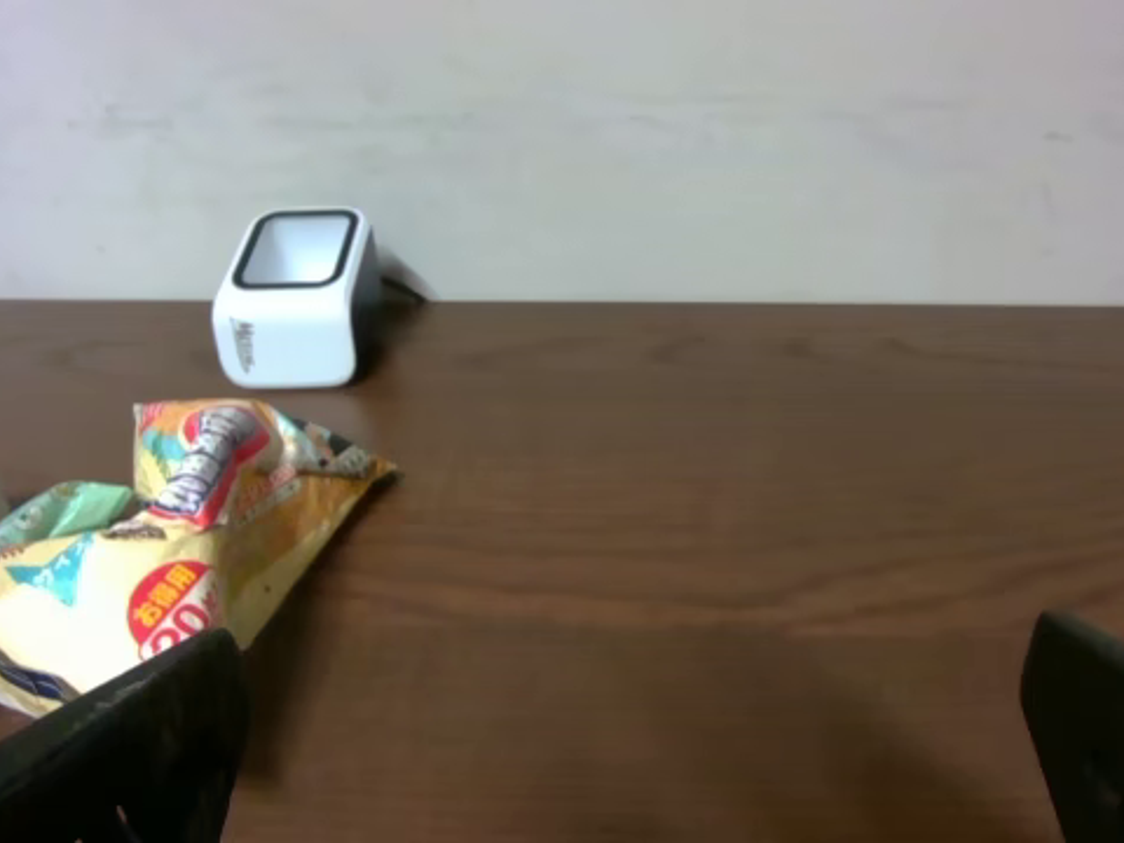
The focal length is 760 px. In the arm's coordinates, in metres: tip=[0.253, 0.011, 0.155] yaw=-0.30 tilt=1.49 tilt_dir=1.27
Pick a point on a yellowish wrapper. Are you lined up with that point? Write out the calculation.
Yellowish wrapper: at (50, 612)
Spot straight below the gripper: below the image
Error right in the image ≈ -0.175 m
Error up in the image ≈ 0.103 m
Image right, in the arm's axes = (cos(yaw), sin(yaw)) = (cos(-0.30), sin(-0.30)) = (0.955, -0.296)
Image up, in the arm's axes = (-sin(yaw), cos(yaw)) = (0.296, 0.955)
Move = error right × image right + error up × image up = -0.175 × (0.955, -0.296) + 0.103 × (0.296, 0.955) = (-0.137, 0.150) m
Target = tip + move = (0.253, 0.011) + (-0.137, 0.150) = (0.116, 0.161) m
Length of the move = √((-0.137)² + 0.150²) = 0.203 m
Lined up (within 0.02 m)? 0.203 ≥ 0.02, so no
